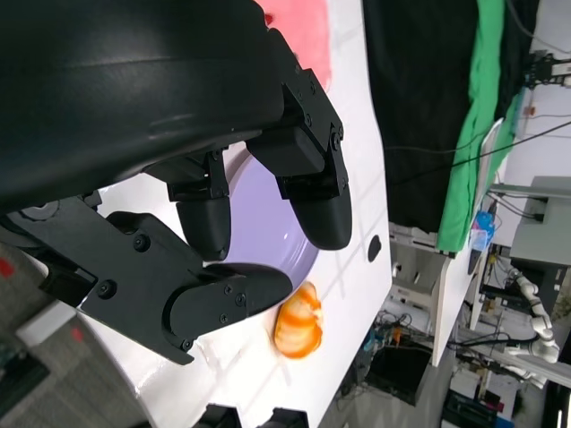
> Is the plate near [257, 222] in excess of 190mm from the lens? Yes or no?
Yes.
> Estimate how far from the lens the spot at [447, 278] is. Tell me briefly.
The depth of the spot at [447, 278] is 1208mm.
> Let me know the depth of the spot at [472, 381]. Answer in a sentence.
In camera coordinates, the spot at [472, 381] has a depth of 5356mm.
> Need the farther of the spot at [299, 146] and the spot at [206, 416] from the camera. Answer in a sentence.
Given the spot at [299, 146] and the spot at [206, 416], the farther one from the lens is the spot at [206, 416].
